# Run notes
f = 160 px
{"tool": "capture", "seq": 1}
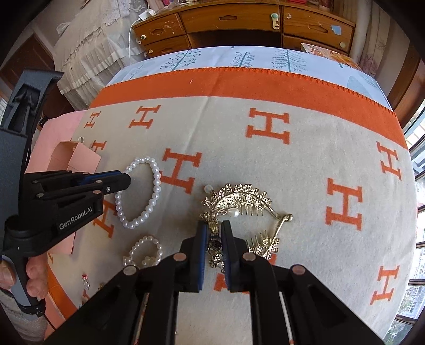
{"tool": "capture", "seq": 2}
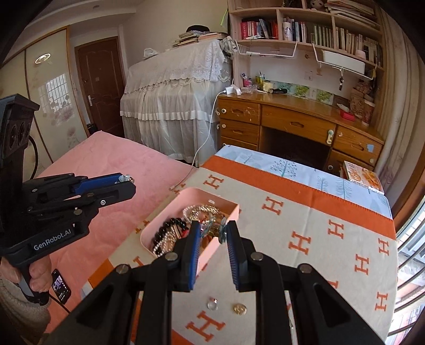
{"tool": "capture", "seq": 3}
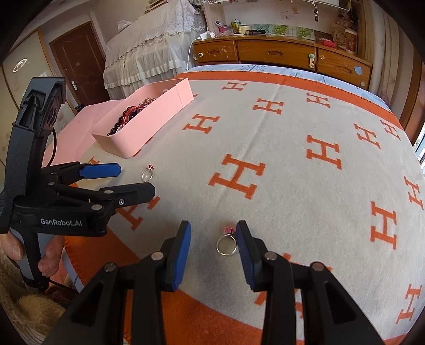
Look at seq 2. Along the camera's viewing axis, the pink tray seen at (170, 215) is 0.347 m out.
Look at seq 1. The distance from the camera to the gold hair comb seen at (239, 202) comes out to 0.134 m.
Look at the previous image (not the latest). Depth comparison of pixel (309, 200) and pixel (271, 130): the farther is pixel (271, 130).
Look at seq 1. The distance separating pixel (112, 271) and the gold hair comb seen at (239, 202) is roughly 0.164 m.
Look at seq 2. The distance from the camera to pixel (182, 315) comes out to 0.201 m.
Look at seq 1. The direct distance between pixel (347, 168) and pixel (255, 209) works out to 0.109 m.
